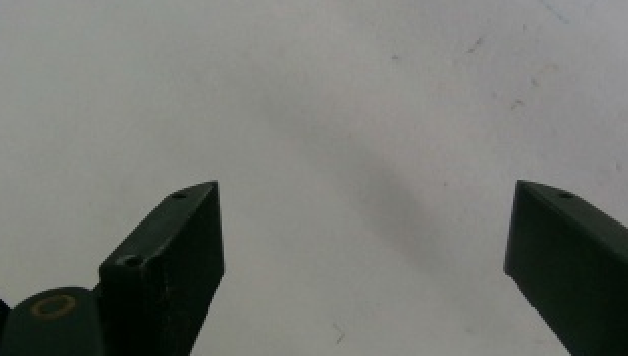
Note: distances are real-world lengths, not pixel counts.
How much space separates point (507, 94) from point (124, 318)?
150 mm

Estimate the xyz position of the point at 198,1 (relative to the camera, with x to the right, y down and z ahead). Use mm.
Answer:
(-46, -72, 180)

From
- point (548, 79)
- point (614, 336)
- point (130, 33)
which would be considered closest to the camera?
point (614, 336)

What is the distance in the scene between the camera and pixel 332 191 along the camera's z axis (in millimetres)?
177

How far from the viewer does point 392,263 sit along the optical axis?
17.6 centimetres

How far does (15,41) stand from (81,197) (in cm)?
7.3

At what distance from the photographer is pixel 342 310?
18.1cm

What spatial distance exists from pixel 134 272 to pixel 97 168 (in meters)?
0.143

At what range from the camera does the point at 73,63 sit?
0.625ft

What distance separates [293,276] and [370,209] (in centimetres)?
4.3

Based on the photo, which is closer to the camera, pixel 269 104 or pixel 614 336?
pixel 614 336

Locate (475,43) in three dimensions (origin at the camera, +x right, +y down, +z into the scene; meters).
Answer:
(0.061, -0.051, 0.165)

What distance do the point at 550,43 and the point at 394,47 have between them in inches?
2.25

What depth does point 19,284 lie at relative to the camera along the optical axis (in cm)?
20.4

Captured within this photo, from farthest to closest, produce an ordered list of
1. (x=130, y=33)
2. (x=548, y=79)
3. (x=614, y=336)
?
(x=130, y=33) > (x=548, y=79) > (x=614, y=336)

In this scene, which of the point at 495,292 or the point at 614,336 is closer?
the point at 614,336

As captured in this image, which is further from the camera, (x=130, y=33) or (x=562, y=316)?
(x=130, y=33)

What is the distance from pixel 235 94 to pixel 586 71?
13.5 cm

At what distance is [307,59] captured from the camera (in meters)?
0.175

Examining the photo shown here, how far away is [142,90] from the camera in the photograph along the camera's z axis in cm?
18.6

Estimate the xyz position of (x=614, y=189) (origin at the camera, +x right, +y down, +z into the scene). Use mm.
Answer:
(113, 4, 161)

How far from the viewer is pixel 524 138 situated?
0.165m

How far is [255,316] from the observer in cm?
18.7
